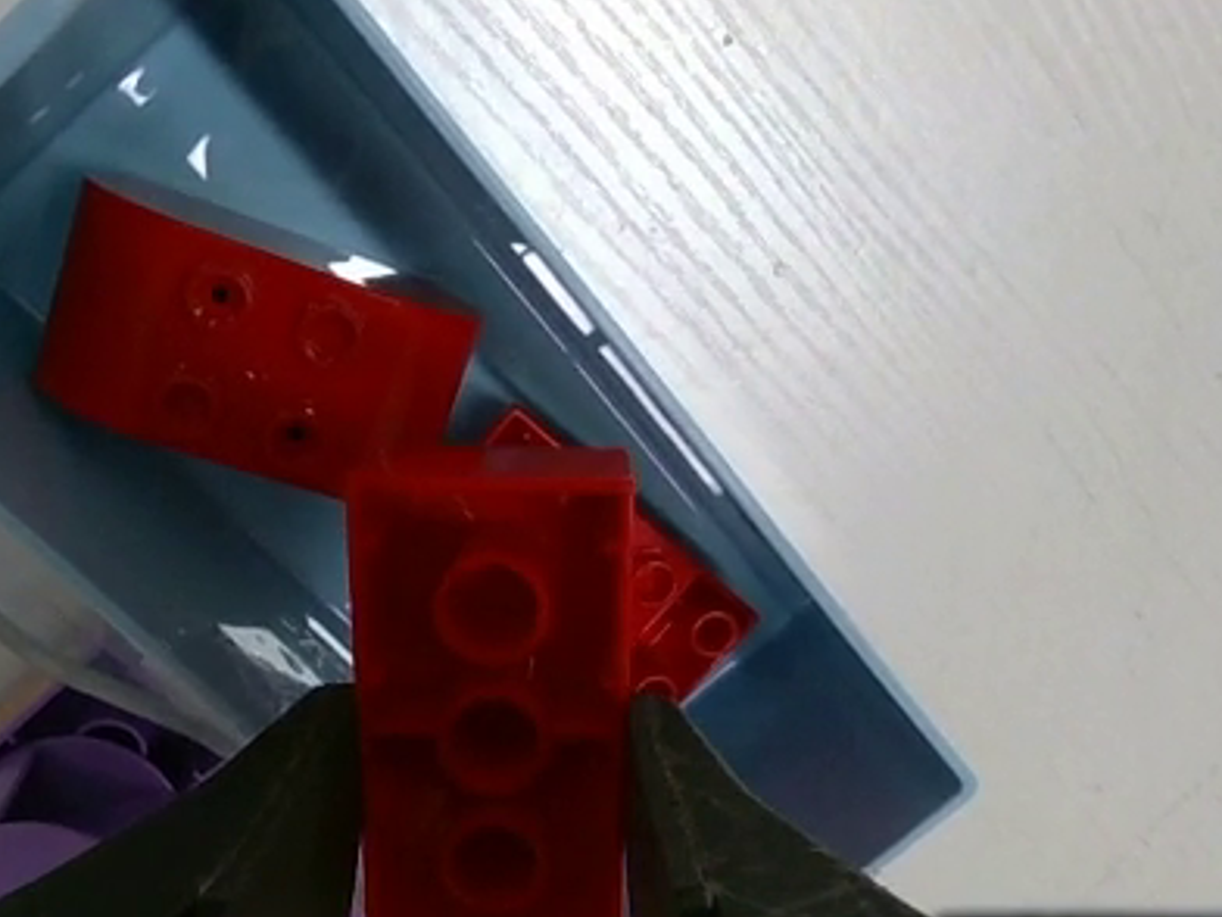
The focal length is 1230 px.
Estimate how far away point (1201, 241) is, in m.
0.246
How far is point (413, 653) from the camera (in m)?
0.138
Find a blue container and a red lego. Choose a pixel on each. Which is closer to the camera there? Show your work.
Blue container: at (197, 57), depth ≈ 19.5 cm
Red lego: at (219, 338), depth ≈ 17.5 cm
Comparison: 17.5 < 19.5
Closer: red lego
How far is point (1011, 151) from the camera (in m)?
0.231
